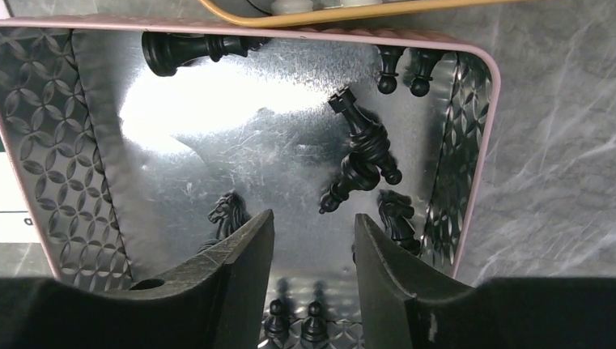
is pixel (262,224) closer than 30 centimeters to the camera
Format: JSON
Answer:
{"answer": true}
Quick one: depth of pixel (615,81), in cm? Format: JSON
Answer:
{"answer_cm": 14.7}
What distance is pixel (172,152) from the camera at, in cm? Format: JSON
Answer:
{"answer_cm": 18.1}
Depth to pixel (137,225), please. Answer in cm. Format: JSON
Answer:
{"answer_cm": 20.4}
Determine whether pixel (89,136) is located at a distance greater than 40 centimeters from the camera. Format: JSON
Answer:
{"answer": false}
